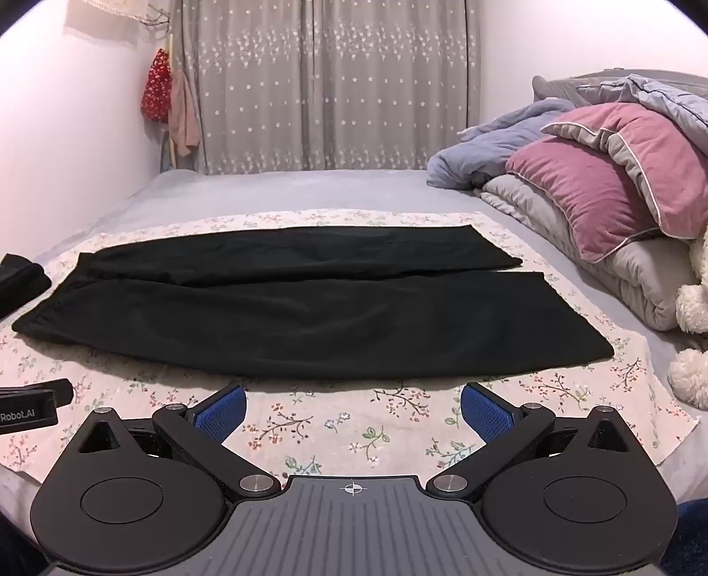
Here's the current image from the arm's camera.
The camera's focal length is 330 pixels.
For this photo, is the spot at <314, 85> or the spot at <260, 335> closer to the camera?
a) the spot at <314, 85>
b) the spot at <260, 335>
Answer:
b)
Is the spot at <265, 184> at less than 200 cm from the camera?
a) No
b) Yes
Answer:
b)
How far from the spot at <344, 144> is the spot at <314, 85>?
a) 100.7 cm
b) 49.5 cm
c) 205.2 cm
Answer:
b)
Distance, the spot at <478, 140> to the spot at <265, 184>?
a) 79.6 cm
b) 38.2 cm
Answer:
a)
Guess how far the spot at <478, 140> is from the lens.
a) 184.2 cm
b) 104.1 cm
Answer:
b)
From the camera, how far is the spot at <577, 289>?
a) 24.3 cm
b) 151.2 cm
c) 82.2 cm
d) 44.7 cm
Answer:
d)
